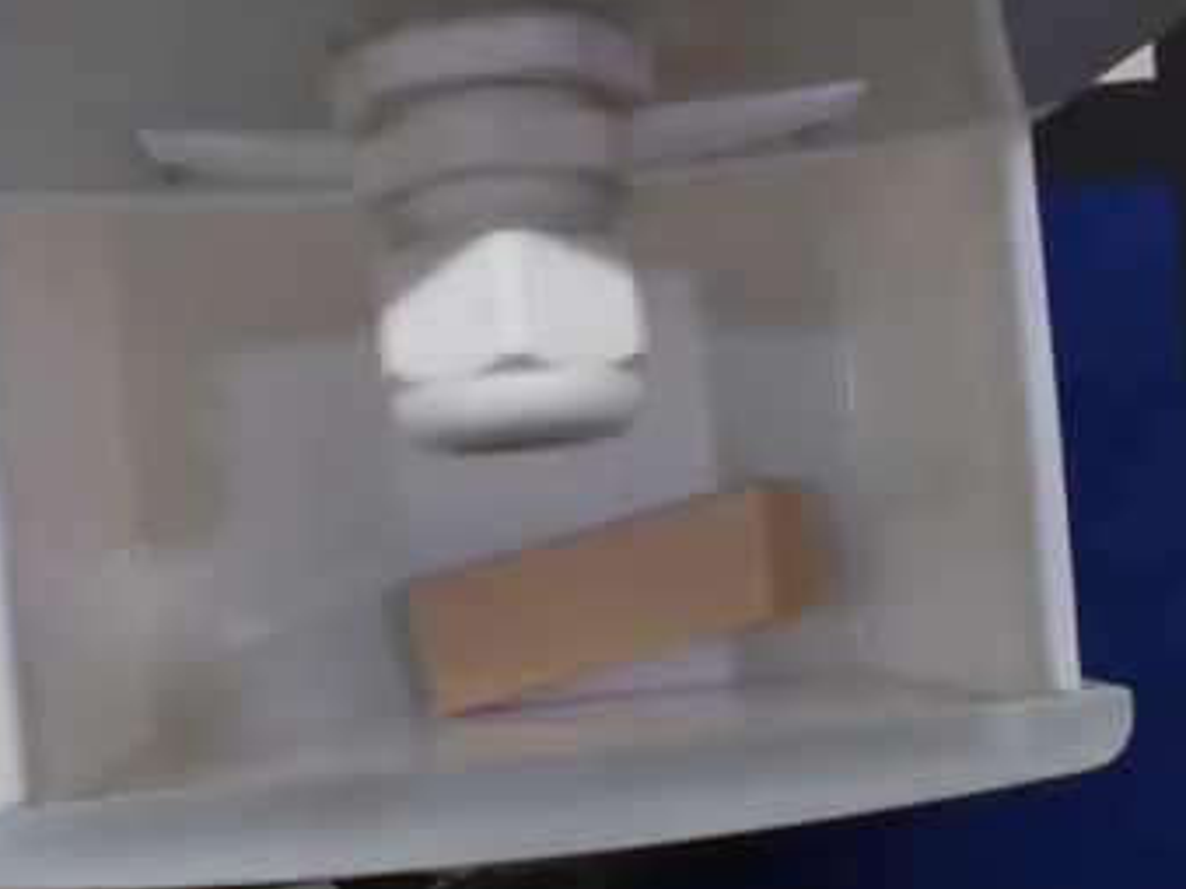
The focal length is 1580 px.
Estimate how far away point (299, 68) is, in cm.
16.8
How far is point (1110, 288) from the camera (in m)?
0.326
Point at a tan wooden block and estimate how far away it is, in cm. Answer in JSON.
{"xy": [613, 593], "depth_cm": 28.3}
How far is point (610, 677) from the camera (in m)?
0.282
